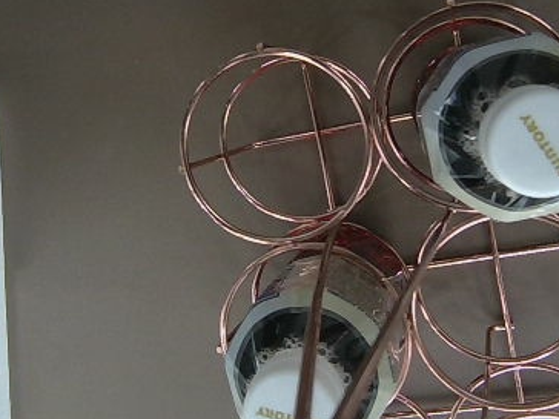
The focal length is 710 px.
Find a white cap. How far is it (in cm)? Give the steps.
Position in the image: (538, 134)
Edges: (539, 85), (539, 197)
Size in the image = 197 - 85 = 112 px
Physical size ≈ 3.1 cm
Depth = focal length · physical size / size in the image = 710 · 3.1 / 112 = 19.7 cm
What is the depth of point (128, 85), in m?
0.450
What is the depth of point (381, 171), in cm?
42.2
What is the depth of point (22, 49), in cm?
46.3
